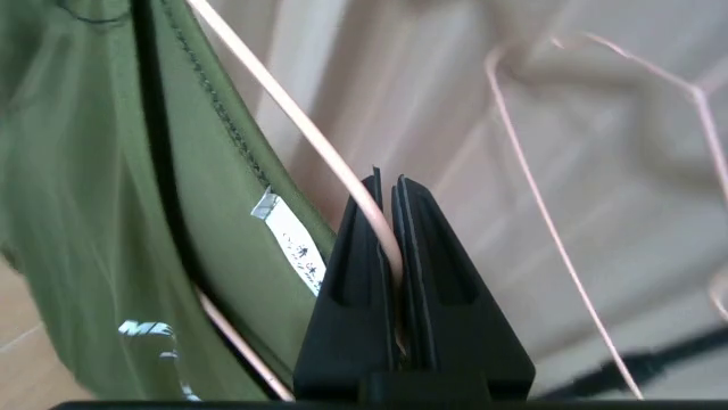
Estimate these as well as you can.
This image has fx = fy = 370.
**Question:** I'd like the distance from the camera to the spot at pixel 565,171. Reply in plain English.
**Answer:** The distance between the lens and the spot at pixel 565,171 is 46.4 cm.

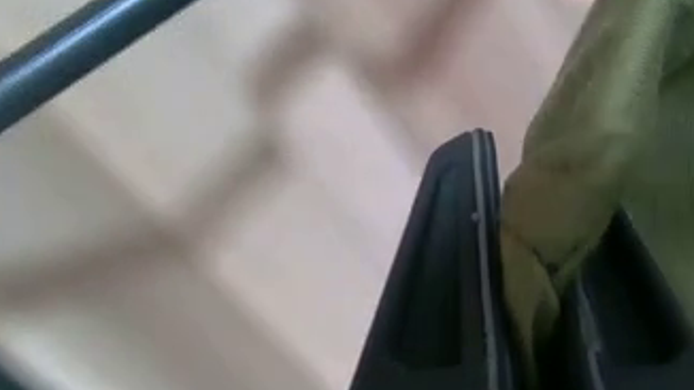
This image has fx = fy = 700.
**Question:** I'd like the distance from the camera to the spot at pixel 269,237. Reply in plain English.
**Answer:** The distance between the lens and the spot at pixel 269,237 is 53.4 cm.

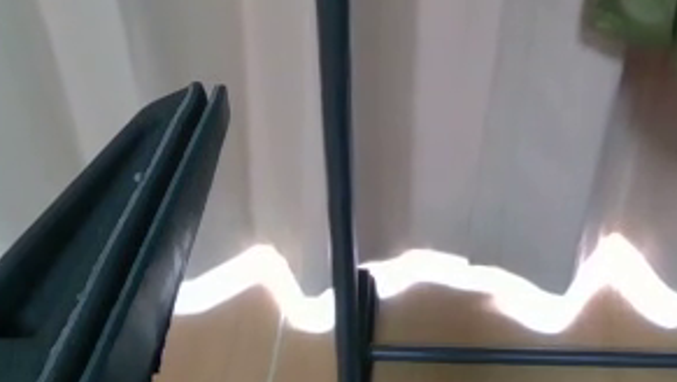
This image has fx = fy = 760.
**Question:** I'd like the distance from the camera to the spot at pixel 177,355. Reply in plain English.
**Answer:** The distance between the lens and the spot at pixel 177,355 is 89.9 cm.

